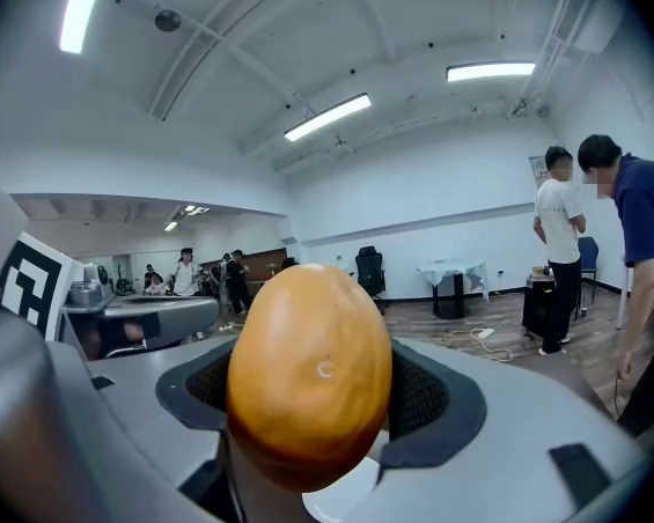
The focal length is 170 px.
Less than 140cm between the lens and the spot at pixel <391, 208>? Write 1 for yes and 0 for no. 0
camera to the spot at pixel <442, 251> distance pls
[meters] 2.858m.
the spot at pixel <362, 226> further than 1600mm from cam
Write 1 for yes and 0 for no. 1
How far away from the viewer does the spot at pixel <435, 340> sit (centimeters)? 184.7cm.
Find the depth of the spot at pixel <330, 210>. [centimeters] 372.7cm.
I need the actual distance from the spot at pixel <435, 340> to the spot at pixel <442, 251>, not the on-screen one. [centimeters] 168.5cm.
